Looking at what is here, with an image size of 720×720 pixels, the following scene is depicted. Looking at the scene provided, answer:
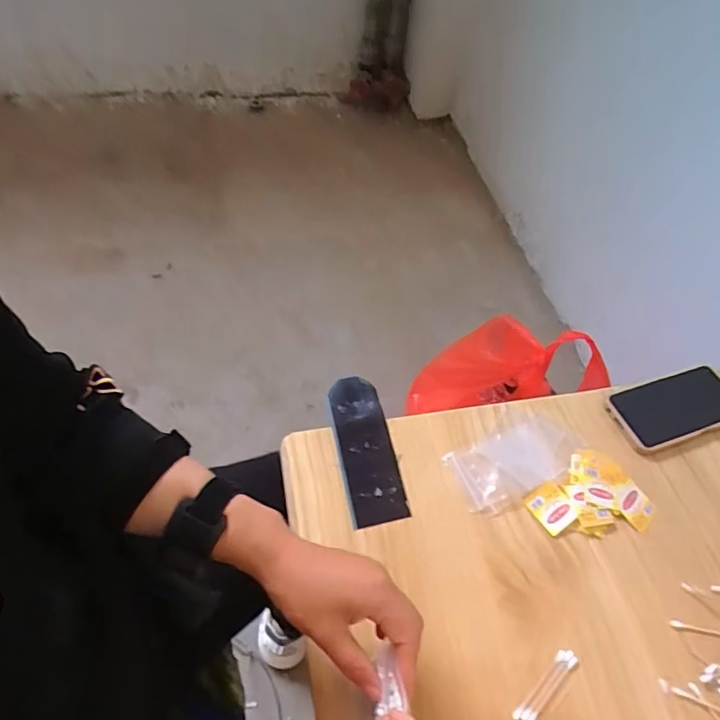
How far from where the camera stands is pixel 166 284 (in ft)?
4.62

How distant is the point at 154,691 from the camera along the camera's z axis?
441 mm

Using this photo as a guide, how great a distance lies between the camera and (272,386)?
47.09 inches

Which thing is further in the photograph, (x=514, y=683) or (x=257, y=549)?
(x=514, y=683)

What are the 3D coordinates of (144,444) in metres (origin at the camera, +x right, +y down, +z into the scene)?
(-0.154, 0.061, 0.350)

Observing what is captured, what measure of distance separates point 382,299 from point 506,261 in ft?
1.48

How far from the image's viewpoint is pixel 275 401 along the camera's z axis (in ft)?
3.79

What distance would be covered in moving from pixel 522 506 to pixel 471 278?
1.28 metres

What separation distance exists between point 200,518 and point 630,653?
39.1cm

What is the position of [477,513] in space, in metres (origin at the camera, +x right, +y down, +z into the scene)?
(0.118, 0.154, 0.493)

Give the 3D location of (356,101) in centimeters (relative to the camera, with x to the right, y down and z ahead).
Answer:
(-1.5, -110.9, 210.7)

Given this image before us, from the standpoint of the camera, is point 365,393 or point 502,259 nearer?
point 365,393

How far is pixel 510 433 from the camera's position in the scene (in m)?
0.55

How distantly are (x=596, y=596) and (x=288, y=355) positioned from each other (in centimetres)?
93.9

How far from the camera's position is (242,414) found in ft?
3.80

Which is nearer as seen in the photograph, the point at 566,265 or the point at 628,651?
the point at 628,651

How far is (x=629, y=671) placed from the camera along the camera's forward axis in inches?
16.71

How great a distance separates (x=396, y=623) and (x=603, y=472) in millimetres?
313

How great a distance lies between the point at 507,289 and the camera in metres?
1.56

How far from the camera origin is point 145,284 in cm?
139.3

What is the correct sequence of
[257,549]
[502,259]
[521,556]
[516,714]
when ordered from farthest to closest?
[502,259], [521,556], [516,714], [257,549]

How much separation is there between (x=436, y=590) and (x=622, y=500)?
22.4cm

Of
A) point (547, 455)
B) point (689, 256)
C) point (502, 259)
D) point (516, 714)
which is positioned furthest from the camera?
point (502, 259)
